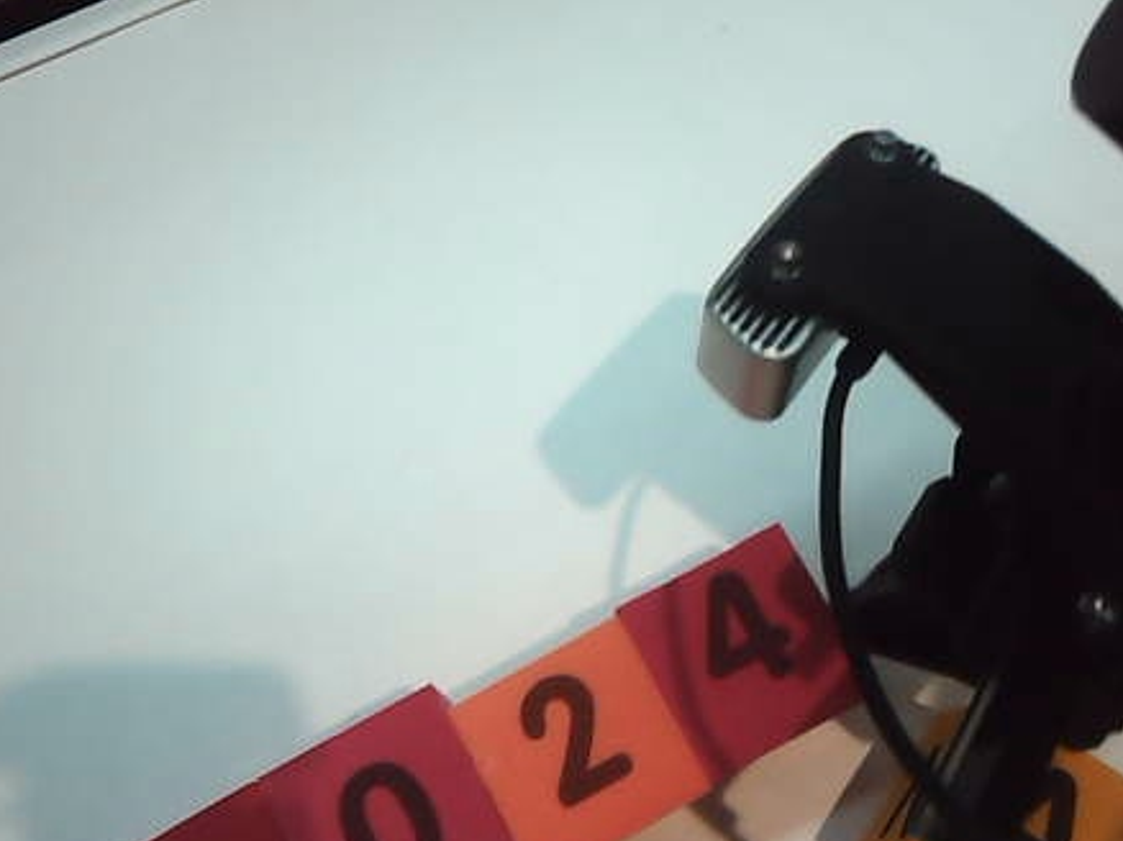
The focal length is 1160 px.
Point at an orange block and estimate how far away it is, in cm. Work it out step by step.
Location: (583, 757)
Edges: (494, 797), (665, 703)
Size in the image = √((665 − 494)² + (797 − 703)²) = 195 px
True size ≈ 5.0 cm
Distance from the camera = focal length × true size ÷ size in the image = 1160 × 5.0 ÷ 195 = 29.7 cm
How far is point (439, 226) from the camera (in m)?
0.395
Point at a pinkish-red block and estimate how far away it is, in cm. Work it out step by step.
Location: (737, 637)
Edges: (698, 566), (793, 736)
Size in the image = √((793 − 698)² + (736 − 566)²) = 195 px
True size ≈ 5.0 cm
Distance from the camera = focal length × true size ÷ size in the image = 1160 × 5.0 ÷ 195 = 29.7 cm
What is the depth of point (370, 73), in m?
0.412
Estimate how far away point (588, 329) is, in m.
0.383
